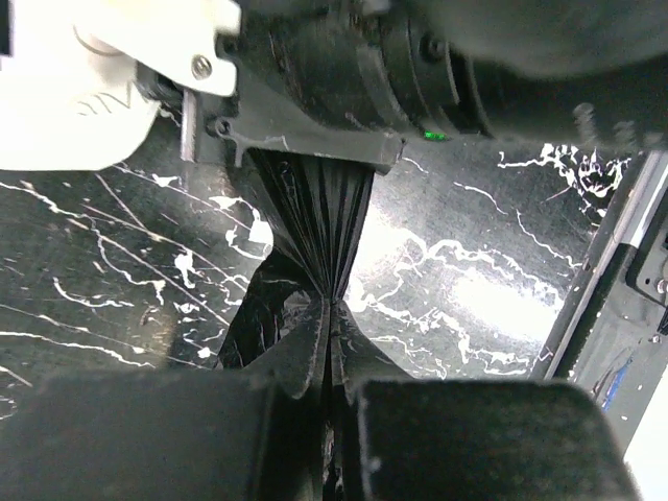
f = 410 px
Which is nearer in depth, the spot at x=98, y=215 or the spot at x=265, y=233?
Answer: The spot at x=98, y=215 is nearer the lens.
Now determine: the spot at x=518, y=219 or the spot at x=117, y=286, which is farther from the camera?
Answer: The spot at x=518, y=219 is farther.
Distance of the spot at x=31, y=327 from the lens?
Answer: It's about 21.1 centimeters away.
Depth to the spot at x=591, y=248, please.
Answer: Roughly 34.1 centimeters.
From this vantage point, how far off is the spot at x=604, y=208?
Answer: 33.8 centimeters, roughly.
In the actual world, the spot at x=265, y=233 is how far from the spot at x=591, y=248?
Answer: roughly 27.6 centimeters
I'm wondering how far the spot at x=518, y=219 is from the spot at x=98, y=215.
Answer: 28.0 centimeters
